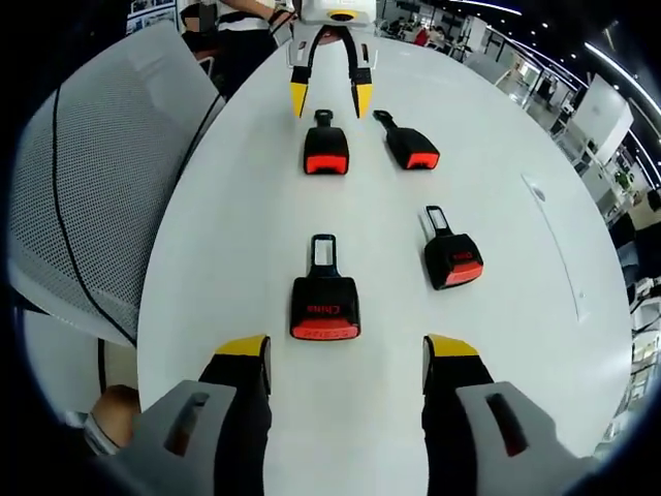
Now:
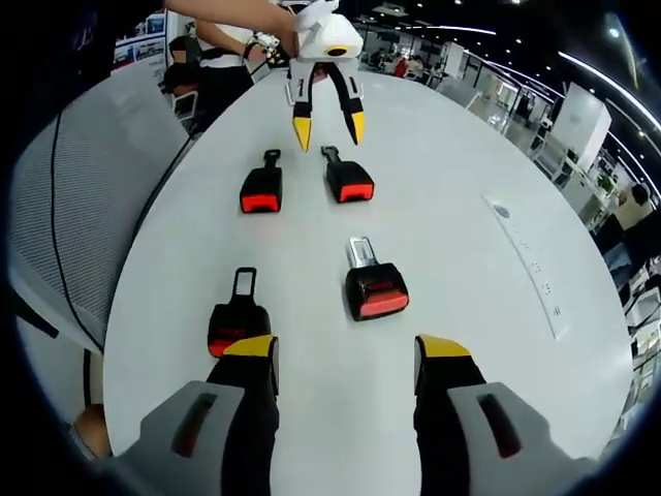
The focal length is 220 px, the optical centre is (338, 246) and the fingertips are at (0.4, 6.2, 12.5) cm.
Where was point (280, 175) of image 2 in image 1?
[343, 135]
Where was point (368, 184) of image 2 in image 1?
[434, 153]
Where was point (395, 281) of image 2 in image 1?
[472, 252]
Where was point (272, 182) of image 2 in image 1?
[337, 142]
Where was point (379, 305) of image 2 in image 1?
[462, 274]
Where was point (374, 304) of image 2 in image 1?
[459, 274]
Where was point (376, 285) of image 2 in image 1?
[459, 255]
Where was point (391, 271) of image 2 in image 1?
[467, 241]
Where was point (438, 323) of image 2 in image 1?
[494, 299]
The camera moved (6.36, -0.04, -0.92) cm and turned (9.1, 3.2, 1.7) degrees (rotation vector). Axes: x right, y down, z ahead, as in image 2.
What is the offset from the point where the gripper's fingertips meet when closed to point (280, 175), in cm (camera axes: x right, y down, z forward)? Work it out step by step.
Match in image 1: (343, 135)
Lens distortion: too large to triangulate
Depth ~ 27.0 cm
Right of the camera ~ -7.6 cm
Down from the camera ~ -9.3 cm
Offset = (right, down, depth) - fingertips = (-7.6, -9.3, 27.0) - (0.4, 6.2, 12.5) = (-8.0, -15.5, 14.5) cm
Between the fingers? no
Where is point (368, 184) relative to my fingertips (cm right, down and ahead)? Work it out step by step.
Match in image 1: (434, 153)
Lens distortion: too large to triangulate
Depth ~ 26.8 cm
Right of the camera ~ 3.7 cm
Down from the camera ~ -7.8 cm
Offset = (right, down, depth) - fingertips = (3.7, -7.8, 26.8) - (0.4, 6.2, 12.5) = (3.3, -14.0, 14.3) cm
Between the fingers? no
